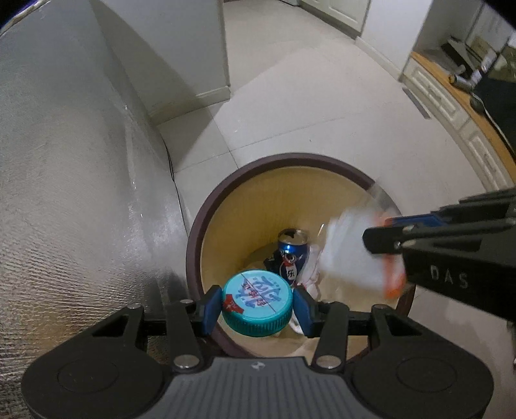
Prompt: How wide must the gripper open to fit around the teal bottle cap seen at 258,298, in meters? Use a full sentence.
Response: The breadth of the teal bottle cap seen at 258,298 is about 0.041 m.

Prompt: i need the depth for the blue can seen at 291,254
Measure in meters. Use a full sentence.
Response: Looking through the camera, the blue can seen at 291,254 is about 0.418 m away.

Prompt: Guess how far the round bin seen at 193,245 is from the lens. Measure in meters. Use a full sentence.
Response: Measured from the camera, the round bin seen at 193,245 is 0.233 m away.

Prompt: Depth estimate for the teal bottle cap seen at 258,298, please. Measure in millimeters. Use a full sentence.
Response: The z-distance from the camera to the teal bottle cap seen at 258,298 is 137 mm.

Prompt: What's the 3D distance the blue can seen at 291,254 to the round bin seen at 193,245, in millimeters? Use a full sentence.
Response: The vector from the blue can seen at 291,254 to the round bin seen at 193,245 has a length of 223 mm.

